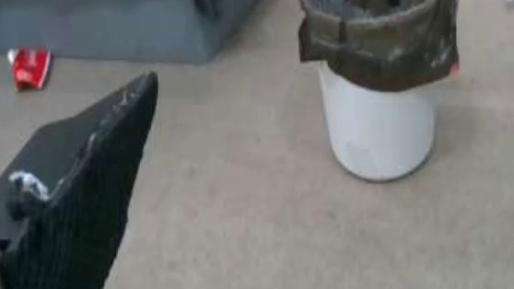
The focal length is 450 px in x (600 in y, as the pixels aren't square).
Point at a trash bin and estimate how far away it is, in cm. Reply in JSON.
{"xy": [377, 129], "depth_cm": 75.0}
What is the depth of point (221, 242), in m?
0.755
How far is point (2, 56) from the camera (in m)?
1.442
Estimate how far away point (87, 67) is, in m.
1.292
